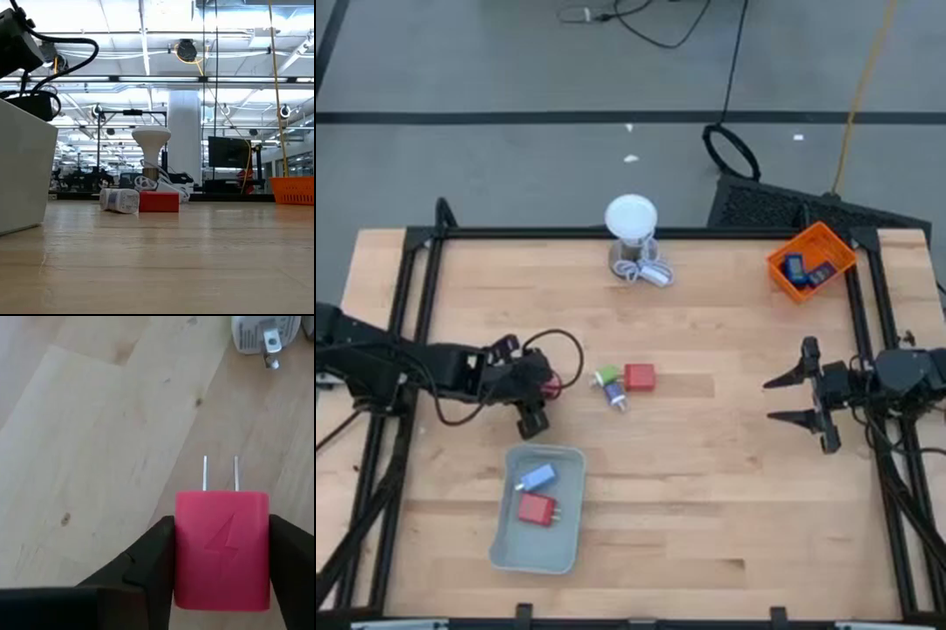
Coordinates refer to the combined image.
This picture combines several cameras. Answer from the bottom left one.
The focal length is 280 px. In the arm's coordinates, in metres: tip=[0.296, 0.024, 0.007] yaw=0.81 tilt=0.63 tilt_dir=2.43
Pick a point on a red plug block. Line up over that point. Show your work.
Red plug block: at (222, 551)
Spot straight below the gripper: (217, 525)
Gap right in the image ≈ 0.000 m
Gap up in the image ≈ -0.010 m
Image right, in the arm's axes = (cos(yaw), sin(yaw)) = (cos(0.81), sin(0.81)) = (0.689, 0.724)
Image up, in the arm's axes = (-sin(yaw), cos(yaw)) = (-0.724, 0.689)
Move = gap right × image right + gap up × image up = 0.000 × (0.689, 0.724) + (-0.010) × (-0.724, 0.689) = (0.007, -0.007) m
Goal = tip + move = (0.296, 0.024) + (0.007, -0.007) = (0.303, 0.017) m
Length of the move = √(0.007² + (-0.007)²) = 0.010 m
Lined up already (within 0.02 m)? 0.010 < 0.02, so yes
